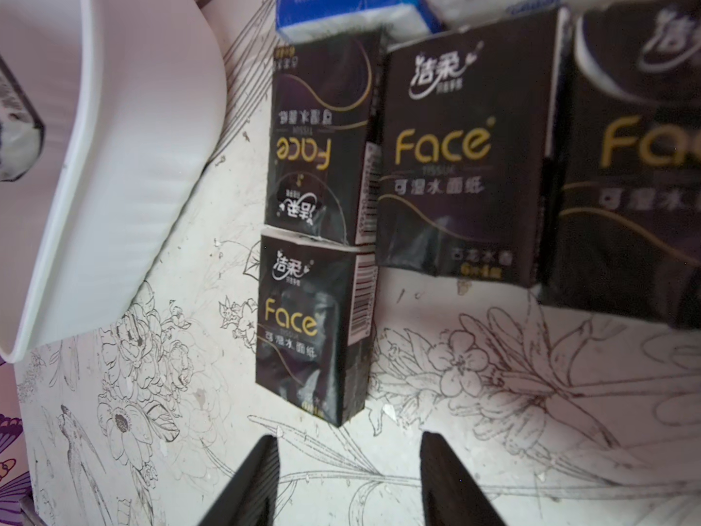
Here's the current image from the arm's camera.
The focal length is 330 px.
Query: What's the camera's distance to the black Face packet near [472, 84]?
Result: about 8.4 centimetres
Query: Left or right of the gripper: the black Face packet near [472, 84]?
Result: right
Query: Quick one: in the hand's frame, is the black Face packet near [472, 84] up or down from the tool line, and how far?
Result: 9.0 centimetres up
